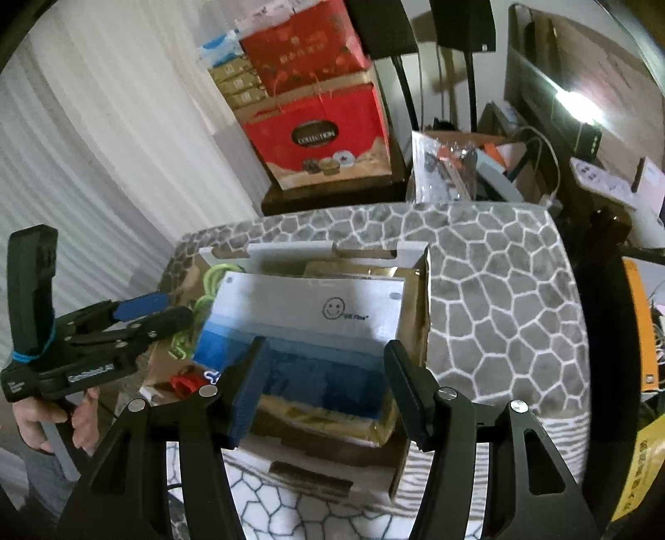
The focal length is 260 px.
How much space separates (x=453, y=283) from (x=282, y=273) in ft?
0.53

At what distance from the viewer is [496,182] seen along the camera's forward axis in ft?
1.45

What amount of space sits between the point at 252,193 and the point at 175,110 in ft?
1.17

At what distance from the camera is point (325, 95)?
481 mm

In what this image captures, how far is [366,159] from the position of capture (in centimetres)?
59.2

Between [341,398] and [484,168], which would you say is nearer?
[341,398]

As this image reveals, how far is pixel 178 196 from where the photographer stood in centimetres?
45.3

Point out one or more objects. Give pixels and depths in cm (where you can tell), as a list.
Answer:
- open cardboard box (415,332): 15.5 cm
- clear bag (444,165)
- blue-and-white flat pack (312,324): 18.6 cm

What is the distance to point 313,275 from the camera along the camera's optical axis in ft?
0.69

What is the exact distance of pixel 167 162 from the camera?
0.41 m

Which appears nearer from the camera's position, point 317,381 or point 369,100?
point 317,381

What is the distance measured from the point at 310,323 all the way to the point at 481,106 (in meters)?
1.05

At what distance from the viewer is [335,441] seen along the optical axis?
7.00 inches

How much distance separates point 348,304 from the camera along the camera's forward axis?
0.18 m

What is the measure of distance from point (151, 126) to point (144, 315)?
404mm

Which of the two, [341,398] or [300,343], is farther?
[300,343]

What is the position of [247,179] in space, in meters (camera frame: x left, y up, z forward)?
(0.230, 0.280, 0.687)

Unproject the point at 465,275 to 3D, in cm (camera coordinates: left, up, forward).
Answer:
(-13.5, 0.0, 22.3)
